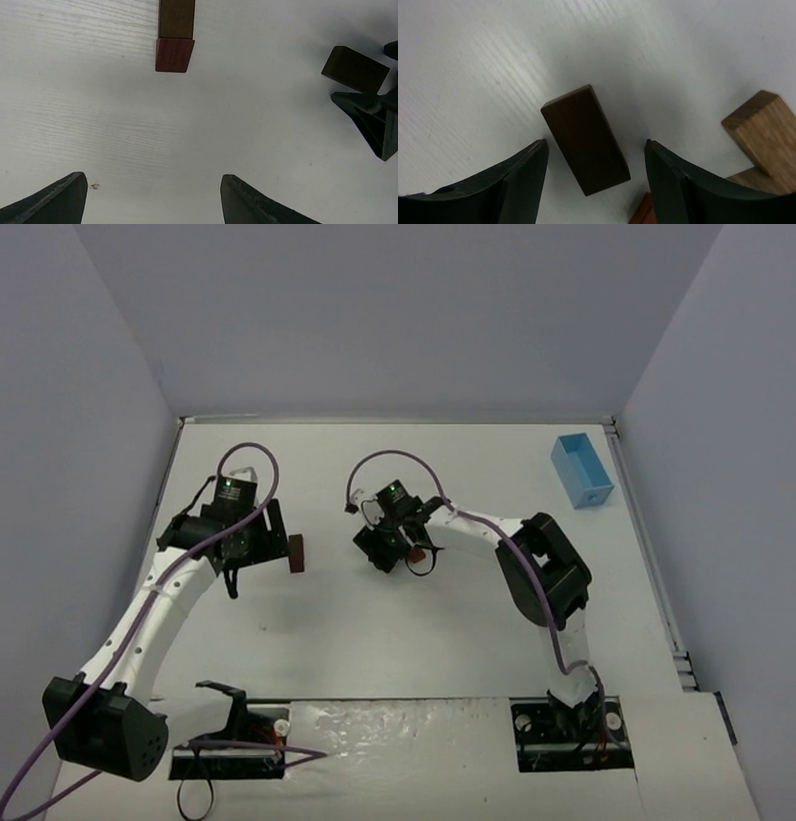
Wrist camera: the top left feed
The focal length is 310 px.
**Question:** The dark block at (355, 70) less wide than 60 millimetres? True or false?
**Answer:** True

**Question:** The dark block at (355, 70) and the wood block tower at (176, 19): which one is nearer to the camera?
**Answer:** The wood block tower

